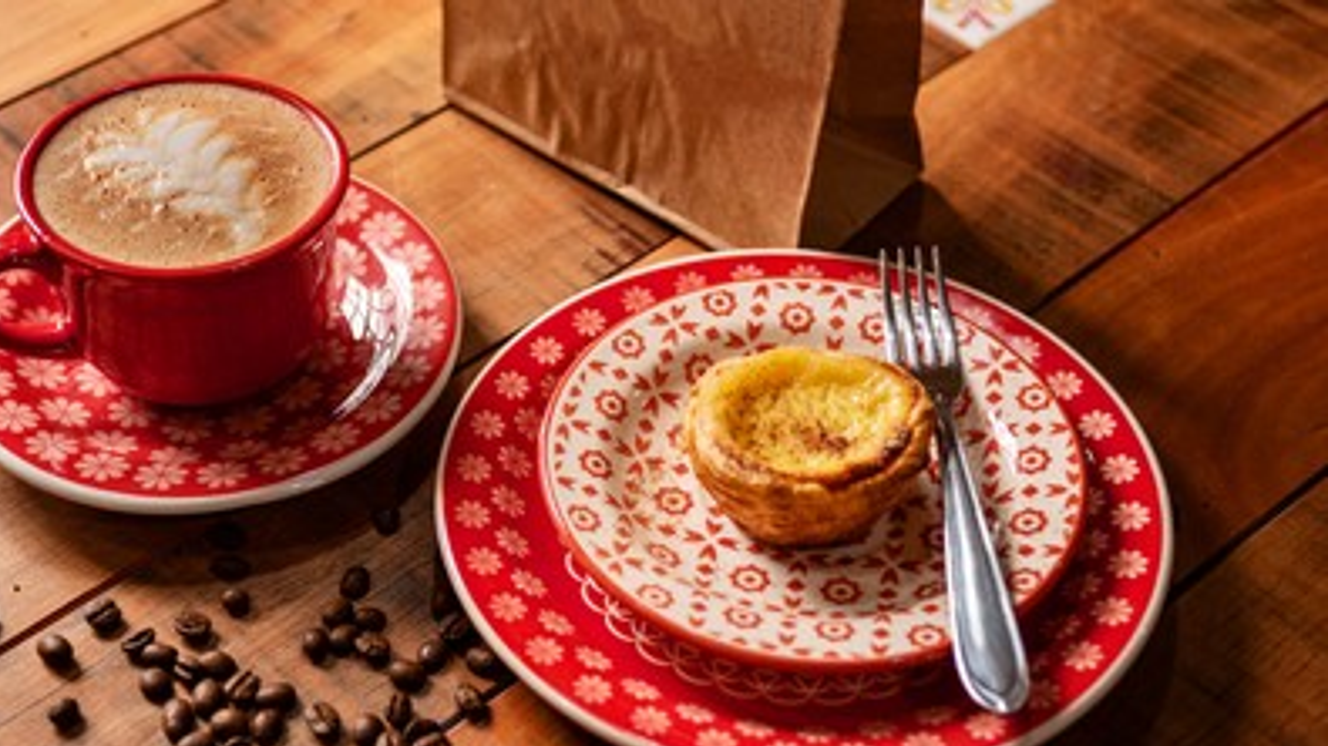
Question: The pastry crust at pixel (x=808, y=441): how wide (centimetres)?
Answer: 6.8

